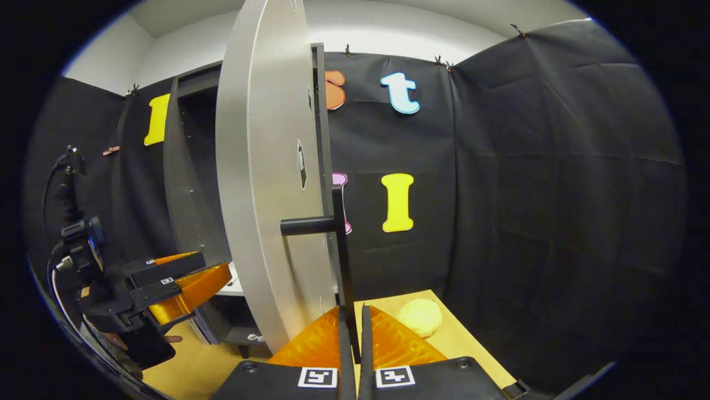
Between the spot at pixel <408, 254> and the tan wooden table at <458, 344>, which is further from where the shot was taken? the spot at pixel <408, 254>
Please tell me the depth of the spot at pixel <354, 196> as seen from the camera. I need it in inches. about 40.6 in
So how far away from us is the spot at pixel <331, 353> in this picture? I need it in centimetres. about 8.1 cm
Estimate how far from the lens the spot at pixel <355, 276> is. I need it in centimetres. about 107.6 cm
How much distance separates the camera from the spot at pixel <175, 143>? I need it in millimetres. about 397 mm
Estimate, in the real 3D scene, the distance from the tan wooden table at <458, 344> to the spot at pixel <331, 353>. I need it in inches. about 28.3 in
